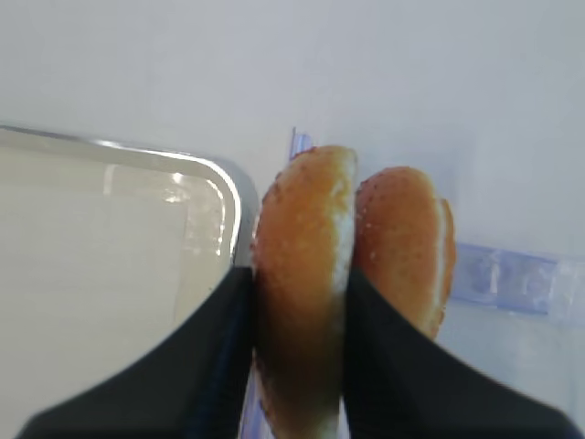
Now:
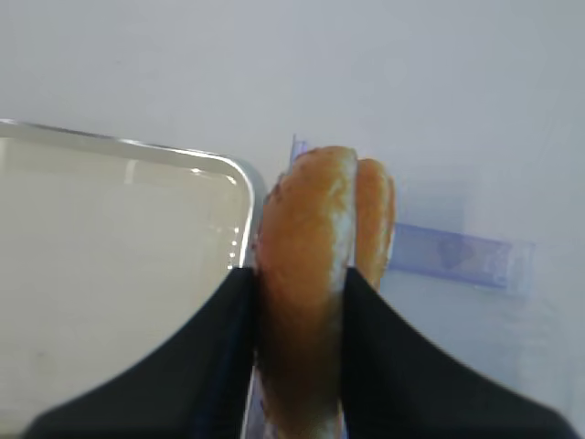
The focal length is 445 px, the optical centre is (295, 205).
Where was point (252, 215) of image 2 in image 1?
[239, 229]
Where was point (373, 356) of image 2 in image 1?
on the gripper
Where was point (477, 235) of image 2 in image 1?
[516, 249]
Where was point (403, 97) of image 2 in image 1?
[427, 76]
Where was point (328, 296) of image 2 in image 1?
moved
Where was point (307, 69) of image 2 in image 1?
[305, 40]
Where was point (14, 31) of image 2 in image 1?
out of view
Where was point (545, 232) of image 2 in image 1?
out of view
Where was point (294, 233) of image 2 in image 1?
moved
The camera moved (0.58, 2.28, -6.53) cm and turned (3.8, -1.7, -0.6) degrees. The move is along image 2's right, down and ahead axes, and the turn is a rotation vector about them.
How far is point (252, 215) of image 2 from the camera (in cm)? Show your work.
Match in image 1: (239, 229)
Lens distortion: small
Corrected for the turn = (239, 229) rotated by (-3.8, 1.7, 0.6) degrees = (252, 258)
Shift in y = 258 - 215 = 43 px
Pixels from centre = 258 - 205 = 53 px
Depth = (focal length · move down - pixels from centre · move ahead) / shift = (445 · 2.28 - 53 · (-6.53)) / 43 = (1014.6 - (-346.09)) / 43 = 1360.69 / 43 = 31.6 cm
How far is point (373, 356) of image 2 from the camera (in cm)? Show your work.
Match in image 1: it moves with the camera, so can't triangulate
Depth ≈ 7.7 cm
